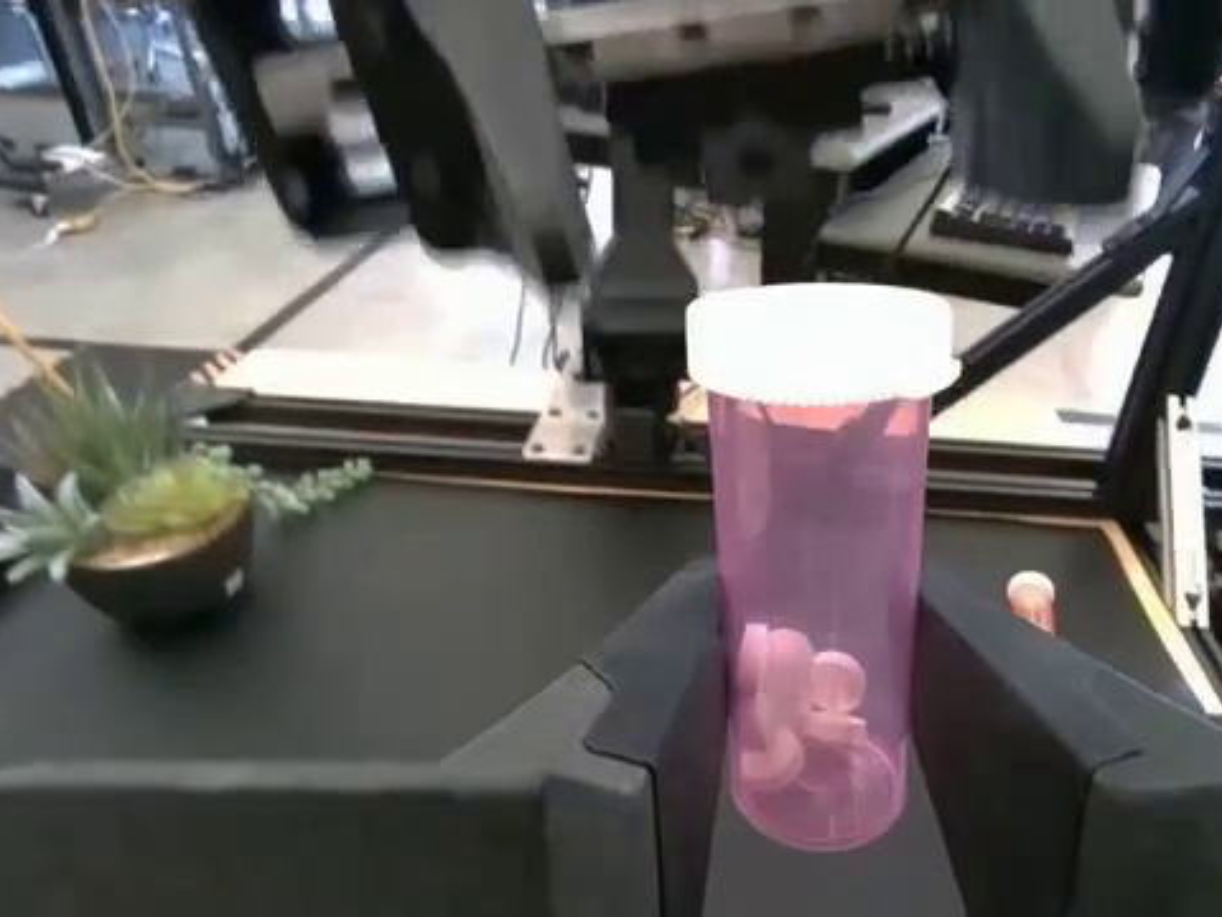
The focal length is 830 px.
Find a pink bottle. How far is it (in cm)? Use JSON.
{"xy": [818, 357], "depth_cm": 8.0}
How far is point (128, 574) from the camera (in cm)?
42.6
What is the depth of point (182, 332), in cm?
261.3
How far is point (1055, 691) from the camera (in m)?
0.069
